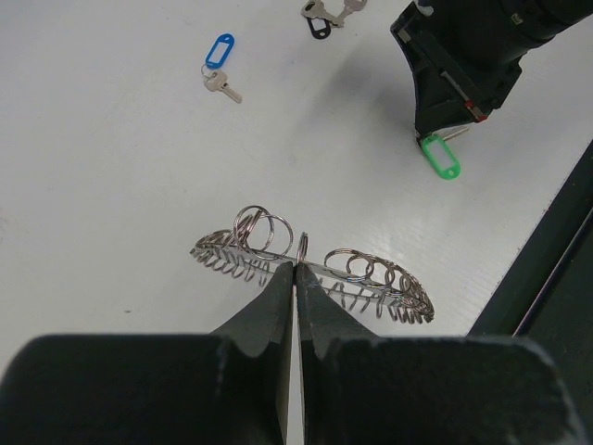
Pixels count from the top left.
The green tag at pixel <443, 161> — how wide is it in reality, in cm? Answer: About 2.3 centimeters
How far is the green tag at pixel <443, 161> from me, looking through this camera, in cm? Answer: About 35.6 centimeters
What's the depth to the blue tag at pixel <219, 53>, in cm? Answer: About 41.8 centimeters
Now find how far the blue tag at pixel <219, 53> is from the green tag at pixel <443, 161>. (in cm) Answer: About 27.8 centimeters
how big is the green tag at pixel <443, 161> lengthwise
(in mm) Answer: About 48 millimeters
